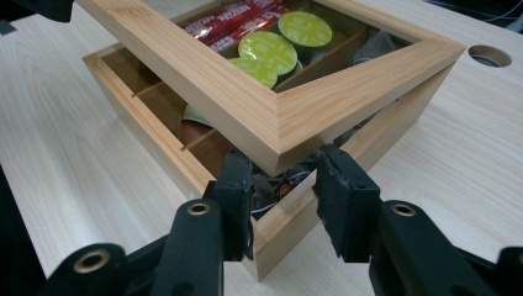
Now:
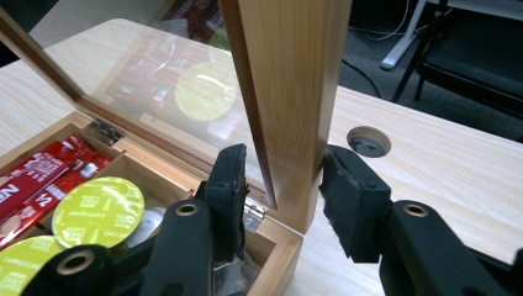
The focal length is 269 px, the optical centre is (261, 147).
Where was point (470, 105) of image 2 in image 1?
out of view
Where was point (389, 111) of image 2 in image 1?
[514, 38]
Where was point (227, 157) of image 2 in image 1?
on the gripper
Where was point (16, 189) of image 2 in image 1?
[249, 8]
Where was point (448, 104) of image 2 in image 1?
out of view
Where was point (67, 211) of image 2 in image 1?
[286, 22]
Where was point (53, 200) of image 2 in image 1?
[274, 17]
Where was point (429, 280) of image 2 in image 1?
on the gripper
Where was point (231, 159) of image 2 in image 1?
on the gripper
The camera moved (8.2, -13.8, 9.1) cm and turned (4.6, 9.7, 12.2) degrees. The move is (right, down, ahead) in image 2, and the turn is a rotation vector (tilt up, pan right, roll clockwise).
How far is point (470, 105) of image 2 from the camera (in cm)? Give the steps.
In image 1: out of view, so can't triangulate
Depth by eye ≈ 132.1 cm
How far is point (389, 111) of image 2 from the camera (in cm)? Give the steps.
In image 1: (514, 38)
Lens distortion: small
With the camera's turn undone = (514, 38) rotated by (-4.6, -9.7, -12.2) degrees = (412, 35)
Parallax in y = 35 - 111 = -76 px
Pixels from centre = 35 - 147 = -112 px
Depth = (focal length · move down - pixels from centre · move ahead) / parallax = (269 · (-13.8) - (-112) · 9.1) / (-76) = (-3712.2 - (-1019.2)) / (-76) = -2693 / (-76) = 35.4 cm
